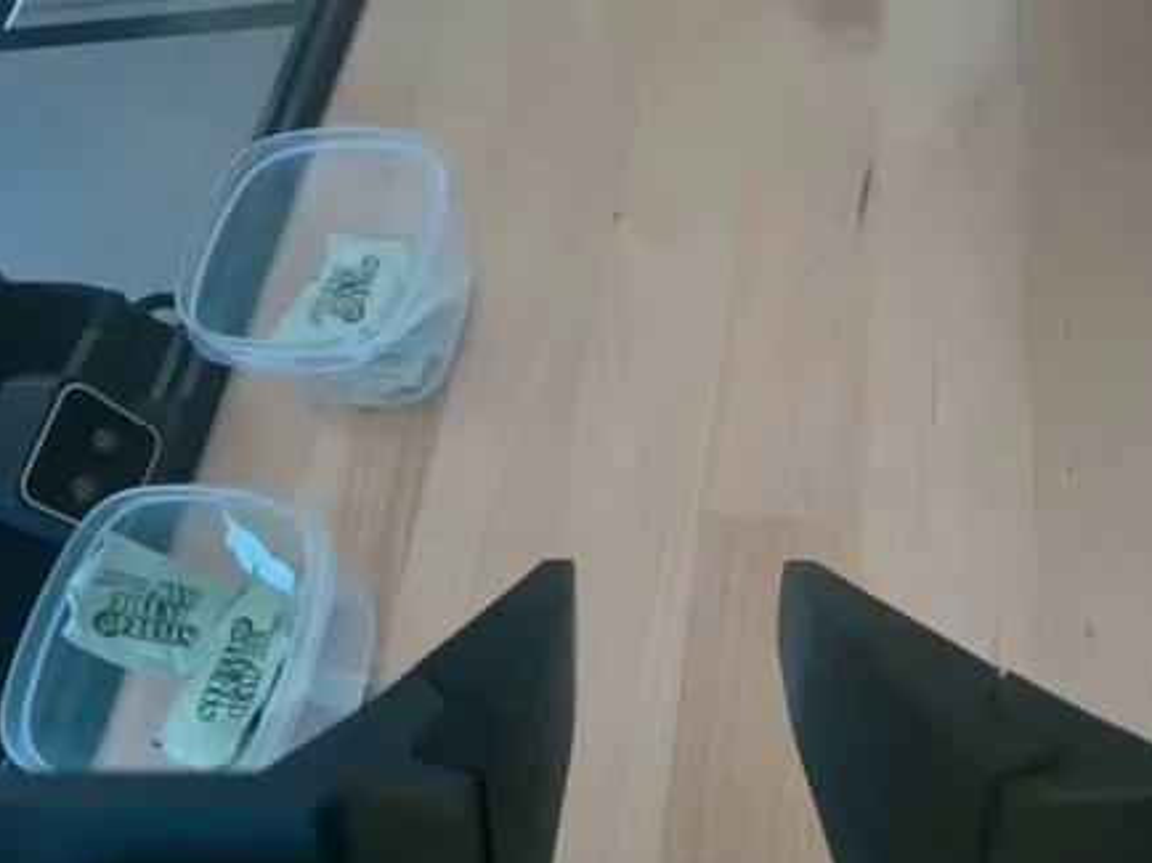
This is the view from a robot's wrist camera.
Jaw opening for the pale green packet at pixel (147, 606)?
Approximately 1.3in.
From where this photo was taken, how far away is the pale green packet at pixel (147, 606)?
Approximately 9.8in.
